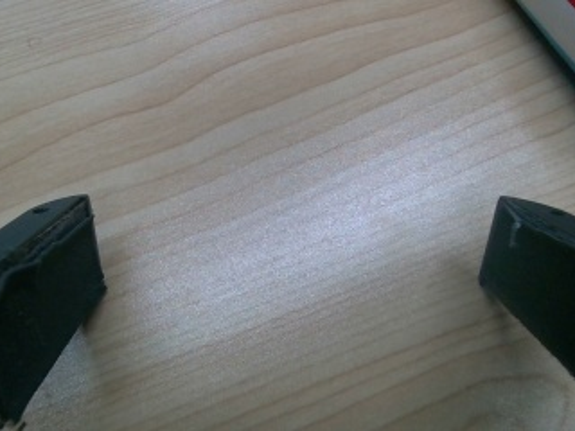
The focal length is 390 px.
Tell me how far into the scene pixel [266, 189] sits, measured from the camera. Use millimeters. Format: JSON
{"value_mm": 109}

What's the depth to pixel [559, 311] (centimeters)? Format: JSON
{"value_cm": 7.0}

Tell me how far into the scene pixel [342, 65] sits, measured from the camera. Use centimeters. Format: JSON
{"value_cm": 12.7}

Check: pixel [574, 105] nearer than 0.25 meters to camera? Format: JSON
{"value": true}

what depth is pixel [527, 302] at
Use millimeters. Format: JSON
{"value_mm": 77}

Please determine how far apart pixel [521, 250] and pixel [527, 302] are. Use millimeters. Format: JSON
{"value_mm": 10}

